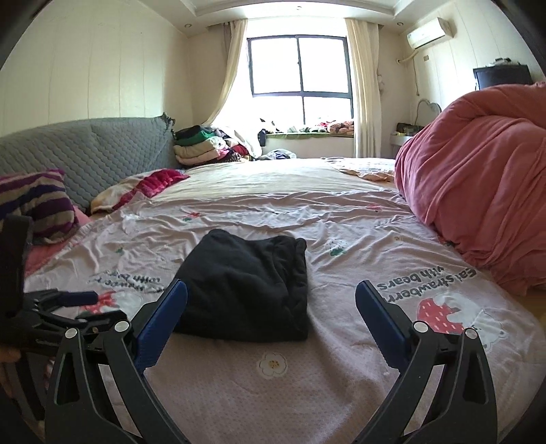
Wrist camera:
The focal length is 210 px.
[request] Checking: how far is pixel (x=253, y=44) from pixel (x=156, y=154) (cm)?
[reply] 281.0 centimeters
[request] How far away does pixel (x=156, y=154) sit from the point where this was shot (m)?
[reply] Maybe 1.581 meters.
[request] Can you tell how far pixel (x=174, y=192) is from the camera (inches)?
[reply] Somewhere near 41.1 inches.
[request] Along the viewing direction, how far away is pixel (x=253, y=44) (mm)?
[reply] I'd estimate 2644 millimeters.
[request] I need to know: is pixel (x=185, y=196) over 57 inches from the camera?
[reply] no
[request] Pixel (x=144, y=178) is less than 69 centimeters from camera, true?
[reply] no
